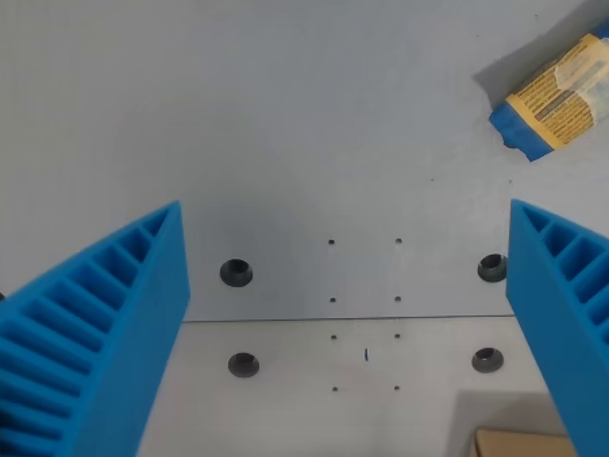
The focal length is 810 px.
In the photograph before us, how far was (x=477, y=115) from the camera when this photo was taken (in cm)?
40.4

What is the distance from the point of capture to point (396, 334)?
463 millimetres

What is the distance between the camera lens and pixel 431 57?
391mm

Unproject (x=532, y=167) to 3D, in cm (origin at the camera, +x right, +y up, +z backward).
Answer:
(11.8, 3.1, -41.6)

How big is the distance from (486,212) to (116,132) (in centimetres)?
19.5

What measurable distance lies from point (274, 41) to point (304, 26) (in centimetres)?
1.6

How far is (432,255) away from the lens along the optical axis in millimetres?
440

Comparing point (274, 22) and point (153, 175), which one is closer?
point (274, 22)

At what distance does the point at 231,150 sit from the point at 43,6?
10.9cm

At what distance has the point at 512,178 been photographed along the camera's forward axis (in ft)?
1.37

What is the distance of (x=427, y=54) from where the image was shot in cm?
39.1

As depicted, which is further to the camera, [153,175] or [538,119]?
[153,175]

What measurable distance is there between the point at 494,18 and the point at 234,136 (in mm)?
140

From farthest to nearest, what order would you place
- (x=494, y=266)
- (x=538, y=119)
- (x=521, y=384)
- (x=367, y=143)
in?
(x=521, y=384)
(x=494, y=266)
(x=367, y=143)
(x=538, y=119)

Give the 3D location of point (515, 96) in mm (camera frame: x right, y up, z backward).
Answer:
(98, 62, -377)

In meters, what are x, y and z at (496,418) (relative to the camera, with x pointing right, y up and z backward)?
(0.115, -0.114, -0.486)

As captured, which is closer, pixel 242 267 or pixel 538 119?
pixel 538 119

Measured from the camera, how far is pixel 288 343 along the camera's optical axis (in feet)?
1.53

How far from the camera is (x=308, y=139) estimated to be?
41.2 centimetres

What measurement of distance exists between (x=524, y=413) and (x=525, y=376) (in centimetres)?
2.7

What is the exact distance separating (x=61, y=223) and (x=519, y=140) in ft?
0.78

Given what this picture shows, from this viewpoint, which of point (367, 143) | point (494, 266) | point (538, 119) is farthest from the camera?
point (494, 266)

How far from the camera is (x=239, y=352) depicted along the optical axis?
471mm
